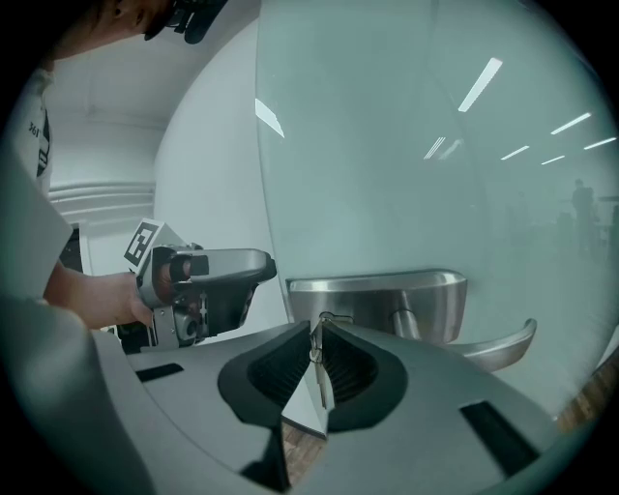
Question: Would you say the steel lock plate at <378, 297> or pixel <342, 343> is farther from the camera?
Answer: the steel lock plate at <378, 297>

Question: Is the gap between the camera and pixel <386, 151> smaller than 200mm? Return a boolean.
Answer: true

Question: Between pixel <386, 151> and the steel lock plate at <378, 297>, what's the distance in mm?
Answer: 127mm

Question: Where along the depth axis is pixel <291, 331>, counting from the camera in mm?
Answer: 84mm

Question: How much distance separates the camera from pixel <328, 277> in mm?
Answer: 137mm

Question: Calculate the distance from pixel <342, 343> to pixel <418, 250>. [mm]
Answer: 95mm

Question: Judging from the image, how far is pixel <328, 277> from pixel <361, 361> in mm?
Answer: 82mm

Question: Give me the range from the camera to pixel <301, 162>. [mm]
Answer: 139mm

